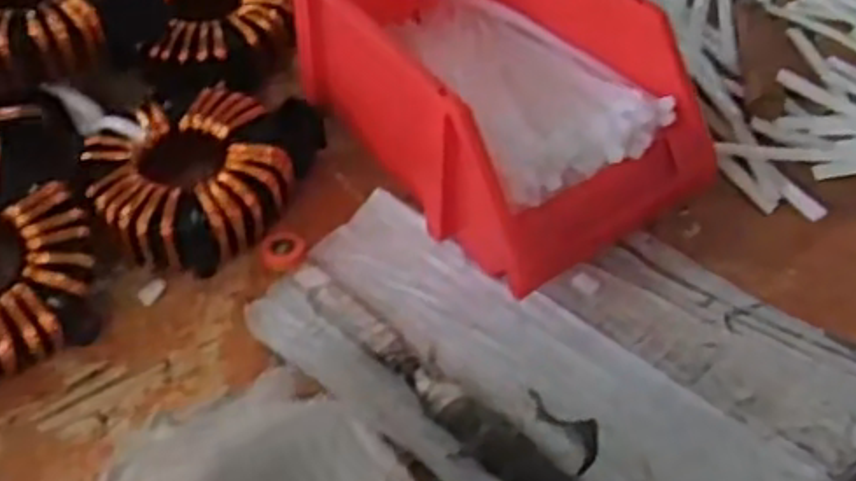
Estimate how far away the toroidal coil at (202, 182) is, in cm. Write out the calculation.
Edges: (83, 145), (325, 145)
Actual size ≈ 14.3 cm
Apparent size = 325 - 83 = 242 px
Focal length ≈ 1030 px
Depth = focal length × actual size / apparent size = 1030 × 14.3 / 242 = 60.9 cm
